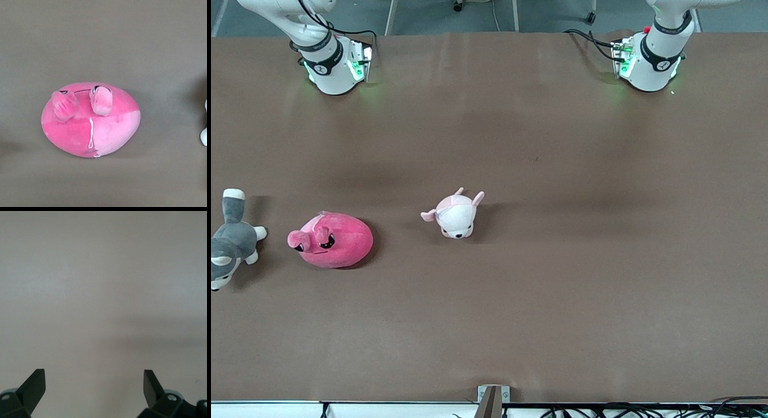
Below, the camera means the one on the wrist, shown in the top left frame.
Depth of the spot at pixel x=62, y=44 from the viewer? 67.2cm
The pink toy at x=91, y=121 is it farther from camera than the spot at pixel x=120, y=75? no
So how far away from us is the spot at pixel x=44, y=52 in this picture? 67.8cm
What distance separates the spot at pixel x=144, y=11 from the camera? 64.6cm
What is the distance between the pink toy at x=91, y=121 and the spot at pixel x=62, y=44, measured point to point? 25.5cm
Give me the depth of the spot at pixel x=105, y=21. 66.0cm
